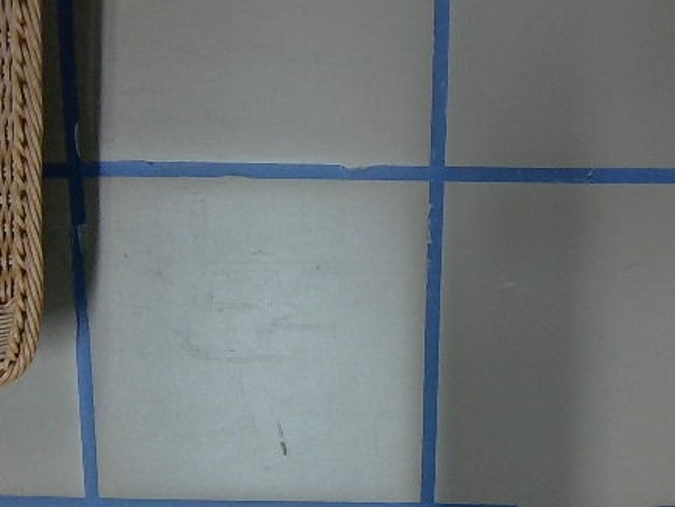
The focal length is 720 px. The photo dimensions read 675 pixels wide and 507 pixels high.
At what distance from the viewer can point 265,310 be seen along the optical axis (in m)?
0.50

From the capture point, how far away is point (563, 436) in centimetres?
49.4

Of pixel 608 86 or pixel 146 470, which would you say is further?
pixel 146 470

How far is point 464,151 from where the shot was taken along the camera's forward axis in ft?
1.56

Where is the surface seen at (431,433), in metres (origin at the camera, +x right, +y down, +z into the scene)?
(0.067, 0.127, 0.502)

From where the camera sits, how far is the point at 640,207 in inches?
18.50

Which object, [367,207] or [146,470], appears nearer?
[367,207]

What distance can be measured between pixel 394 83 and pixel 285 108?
0.07 m

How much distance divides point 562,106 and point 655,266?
0.412 ft

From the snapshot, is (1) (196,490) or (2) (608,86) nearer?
(2) (608,86)

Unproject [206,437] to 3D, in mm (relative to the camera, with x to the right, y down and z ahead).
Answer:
(-93, 132, 516)

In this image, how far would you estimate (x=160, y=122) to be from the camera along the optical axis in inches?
19.29

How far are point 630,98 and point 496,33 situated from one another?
0.320ft

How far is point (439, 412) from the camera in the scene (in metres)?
0.50

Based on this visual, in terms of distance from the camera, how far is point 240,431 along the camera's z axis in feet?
1.69

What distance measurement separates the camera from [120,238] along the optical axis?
0.50 metres

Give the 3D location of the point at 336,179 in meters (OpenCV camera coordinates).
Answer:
(0.000, -0.049, 0.485)

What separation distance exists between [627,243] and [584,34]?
5.50 inches

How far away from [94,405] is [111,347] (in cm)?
4.5

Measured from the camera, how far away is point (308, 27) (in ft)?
1.55

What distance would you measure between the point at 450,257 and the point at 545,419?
13.4 centimetres
